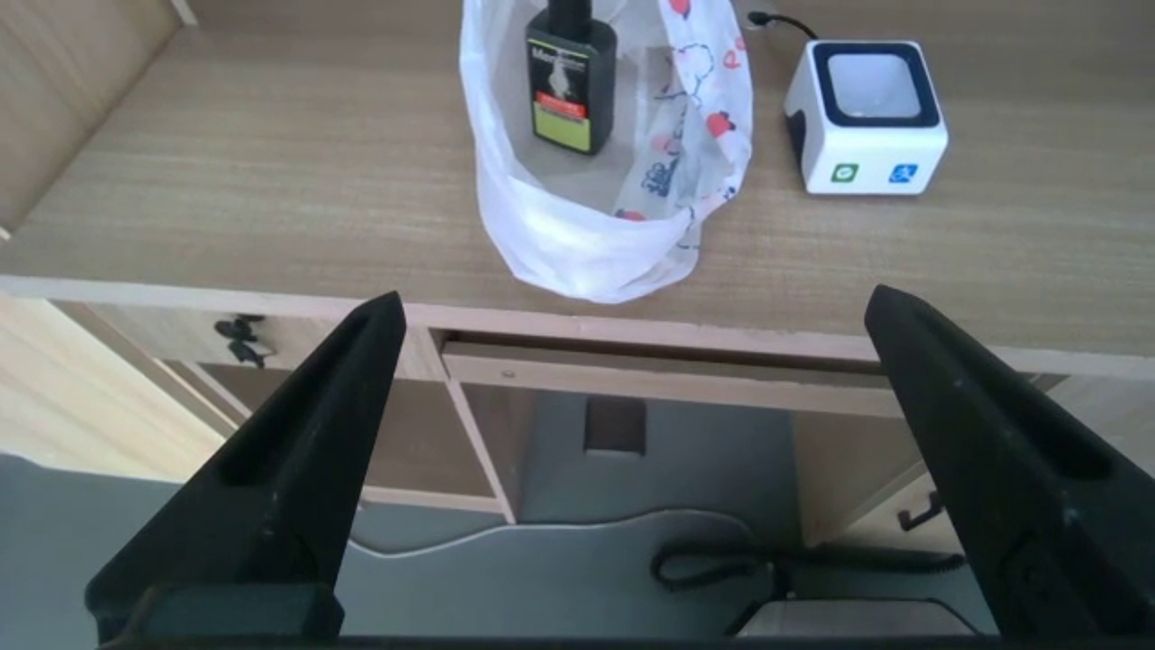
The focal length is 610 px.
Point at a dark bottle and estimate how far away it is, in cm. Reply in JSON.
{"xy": [571, 38], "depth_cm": 41.5}
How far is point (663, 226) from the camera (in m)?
0.35
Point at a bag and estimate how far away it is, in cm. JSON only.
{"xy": [596, 219], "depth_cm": 33.2}
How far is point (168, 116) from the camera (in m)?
0.53
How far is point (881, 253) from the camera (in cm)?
43.7
